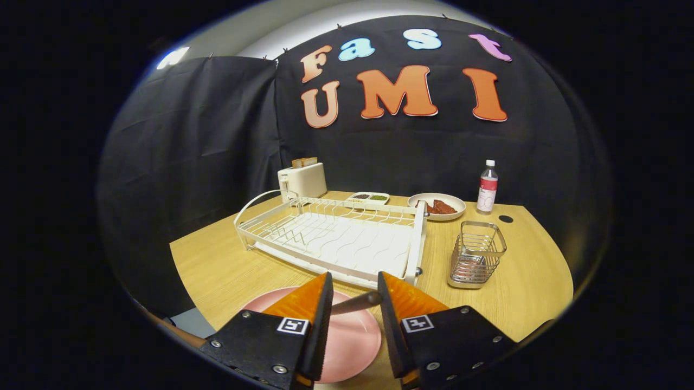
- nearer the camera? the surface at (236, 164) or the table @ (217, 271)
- the table @ (217, 271)
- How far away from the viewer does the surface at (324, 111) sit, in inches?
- 32.0 inches
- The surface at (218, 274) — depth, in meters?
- 0.261 meters
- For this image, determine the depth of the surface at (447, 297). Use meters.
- 0.200 meters
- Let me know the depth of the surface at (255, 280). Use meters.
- 0.260 meters
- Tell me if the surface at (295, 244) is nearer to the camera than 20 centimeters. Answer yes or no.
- no
